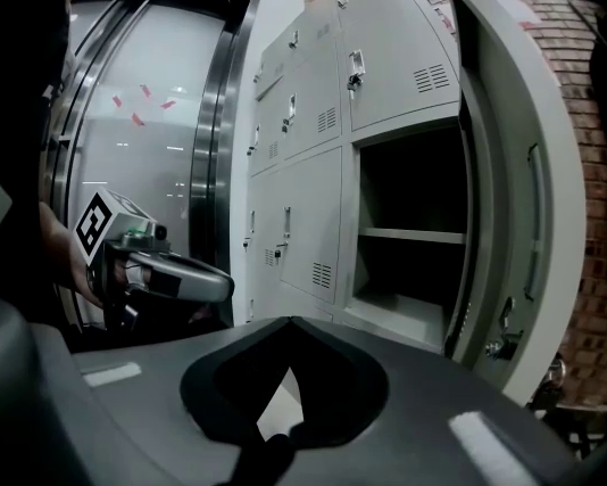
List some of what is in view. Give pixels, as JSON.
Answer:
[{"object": "brick wall", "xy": [601, 123]}]

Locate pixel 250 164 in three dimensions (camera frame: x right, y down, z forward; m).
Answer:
(-0.280, -0.421, 0.843)

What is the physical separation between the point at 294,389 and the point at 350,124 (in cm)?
92.0

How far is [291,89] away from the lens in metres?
0.572

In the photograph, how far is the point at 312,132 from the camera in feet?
1.618

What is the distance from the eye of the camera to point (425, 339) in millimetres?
278

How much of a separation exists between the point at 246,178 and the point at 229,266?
48.9 cm

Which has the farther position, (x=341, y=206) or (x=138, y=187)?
(x=138, y=187)

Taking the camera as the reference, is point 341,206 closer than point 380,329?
No

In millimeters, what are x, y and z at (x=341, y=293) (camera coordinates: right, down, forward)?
(98, 128, 428)

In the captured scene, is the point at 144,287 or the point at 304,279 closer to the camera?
the point at 144,287

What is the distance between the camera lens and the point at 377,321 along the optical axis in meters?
0.359

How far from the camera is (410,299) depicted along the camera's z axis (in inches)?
17.87

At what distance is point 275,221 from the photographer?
661mm

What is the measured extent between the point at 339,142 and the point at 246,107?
79.5 cm

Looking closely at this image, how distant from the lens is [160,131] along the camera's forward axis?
26.84 inches

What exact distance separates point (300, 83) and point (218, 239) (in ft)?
2.766

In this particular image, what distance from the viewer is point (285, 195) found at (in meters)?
0.606
